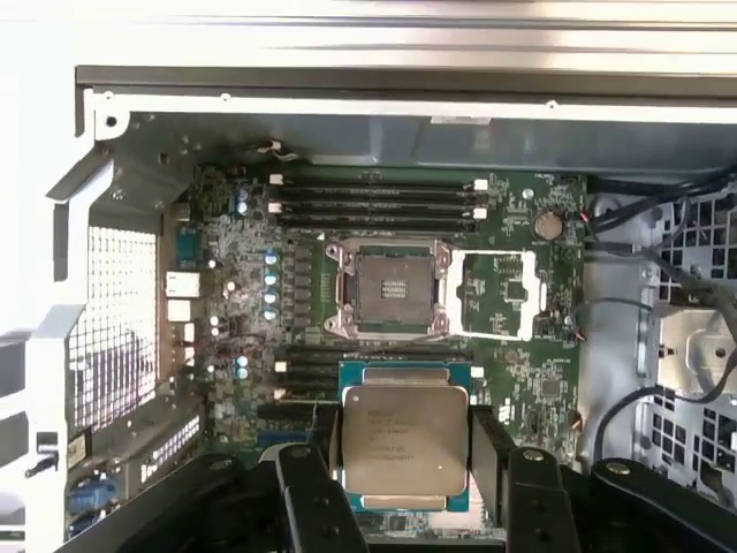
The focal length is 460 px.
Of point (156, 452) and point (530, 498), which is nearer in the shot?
point (530, 498)

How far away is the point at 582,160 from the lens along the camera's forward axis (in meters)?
0.315

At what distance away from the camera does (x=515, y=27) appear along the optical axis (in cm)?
18.9

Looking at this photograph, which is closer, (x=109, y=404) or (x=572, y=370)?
(x=109, y=404)

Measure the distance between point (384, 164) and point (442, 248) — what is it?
0.248 ft

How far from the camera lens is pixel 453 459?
0.155 m

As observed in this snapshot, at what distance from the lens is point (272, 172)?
33.2 cm

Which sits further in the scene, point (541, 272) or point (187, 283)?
point (541, 272)

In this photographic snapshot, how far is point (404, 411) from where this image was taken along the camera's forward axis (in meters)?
0.154

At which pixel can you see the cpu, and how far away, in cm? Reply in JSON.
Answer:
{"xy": [405, 440], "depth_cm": 15.4}

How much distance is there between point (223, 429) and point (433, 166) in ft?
0.835

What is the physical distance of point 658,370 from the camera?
26.5 cm

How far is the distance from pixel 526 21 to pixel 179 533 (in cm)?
21.4

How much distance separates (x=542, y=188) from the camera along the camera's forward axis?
13.42 inches

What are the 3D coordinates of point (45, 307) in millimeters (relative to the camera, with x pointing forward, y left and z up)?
(208, 149, -11)

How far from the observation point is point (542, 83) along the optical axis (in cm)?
19.1

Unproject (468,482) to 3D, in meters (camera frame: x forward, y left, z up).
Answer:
(0.156, -0.034, -0.069)

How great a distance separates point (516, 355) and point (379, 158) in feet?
0.588
